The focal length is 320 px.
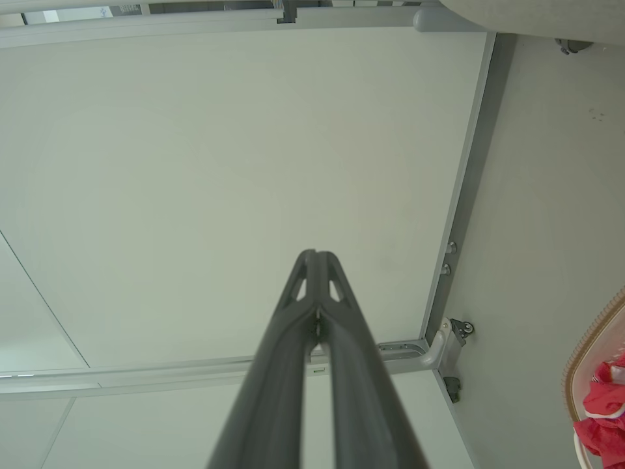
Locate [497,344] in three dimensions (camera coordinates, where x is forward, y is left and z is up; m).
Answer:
(0.824, -0.474, -0.282)

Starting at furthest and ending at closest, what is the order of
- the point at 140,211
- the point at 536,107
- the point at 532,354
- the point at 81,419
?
1. the point at 81,419
2. the point at 140,211
3. the point at 532,354
4. the point at 536,107

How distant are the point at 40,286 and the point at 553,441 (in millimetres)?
1323

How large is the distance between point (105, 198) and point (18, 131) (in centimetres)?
21.7

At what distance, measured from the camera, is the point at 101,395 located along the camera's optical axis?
1.02 metres

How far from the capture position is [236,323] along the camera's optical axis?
40.22 inches

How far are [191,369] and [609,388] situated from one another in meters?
1.08

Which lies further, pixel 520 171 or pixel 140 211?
pixel 140 211

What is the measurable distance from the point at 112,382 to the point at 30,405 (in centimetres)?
25.8

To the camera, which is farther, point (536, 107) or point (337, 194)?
point (337, 194)

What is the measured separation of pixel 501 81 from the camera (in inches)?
28.20

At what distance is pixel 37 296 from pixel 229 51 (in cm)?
87.1

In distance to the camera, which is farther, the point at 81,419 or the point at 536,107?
the point at 81,419

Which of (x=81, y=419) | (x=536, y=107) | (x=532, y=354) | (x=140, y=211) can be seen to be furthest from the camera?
(x=81, y=419)

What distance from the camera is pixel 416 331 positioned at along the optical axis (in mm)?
1118

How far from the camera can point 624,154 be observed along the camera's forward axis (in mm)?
466

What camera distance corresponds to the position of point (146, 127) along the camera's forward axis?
681 mm

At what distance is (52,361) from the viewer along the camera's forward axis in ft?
3.41

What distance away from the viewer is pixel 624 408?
34.5 centimetres

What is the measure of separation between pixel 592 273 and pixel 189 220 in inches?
33.02

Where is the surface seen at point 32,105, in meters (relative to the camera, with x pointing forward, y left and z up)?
(0.635, 0.582, 0.268)

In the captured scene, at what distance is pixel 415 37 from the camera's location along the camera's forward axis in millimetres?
636

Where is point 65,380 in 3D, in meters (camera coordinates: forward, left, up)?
(1.040, 0.832, -0.493)
